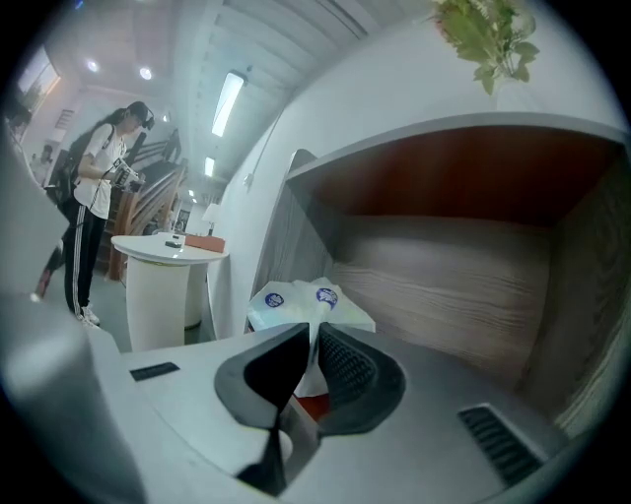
**How far from the camera would you say the surface at (284, 165) is? A rough figure will do. Reply in plain English.**
The distance from the camera to the surface at (284, 165) comes out to 626 millimetres.

**Are the camera and the surface at (413, 154) more than 61 millimetres apart? (Y/N)**
Y

**The surface at (206, 219): less than 2000 millimetres from camera? (Y/N)**
Y

**What's the camera's distance to the surface at (363, 236)? A rough figure will do. Reply in plain English.**
In camera coordinates, the surface at (363, 236) has a depth of 231 millimetres.

**Let me know the depth of the surface at (375, 188). A rough figure will do. Reply in plain English.**
Looking through the camera, the surface at (375, 188) is about 150 millimetres away.

**Estimate depth: the surface at (408, 277). A rough figure will do. Reply in plain English.**
Relative to the camera, the surface at (408, 277) sits at a depth of 168 millimetres.

